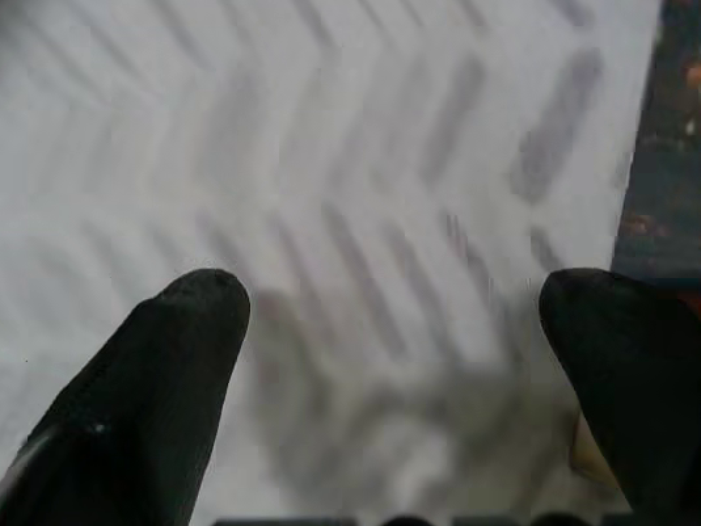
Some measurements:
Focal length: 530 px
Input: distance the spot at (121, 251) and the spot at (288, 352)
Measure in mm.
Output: 49 millimetres
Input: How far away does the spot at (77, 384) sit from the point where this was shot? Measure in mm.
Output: 65 millimetres
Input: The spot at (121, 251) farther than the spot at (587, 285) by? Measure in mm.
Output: 43 millimetres
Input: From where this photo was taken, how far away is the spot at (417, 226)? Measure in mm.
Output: 119 millimetres
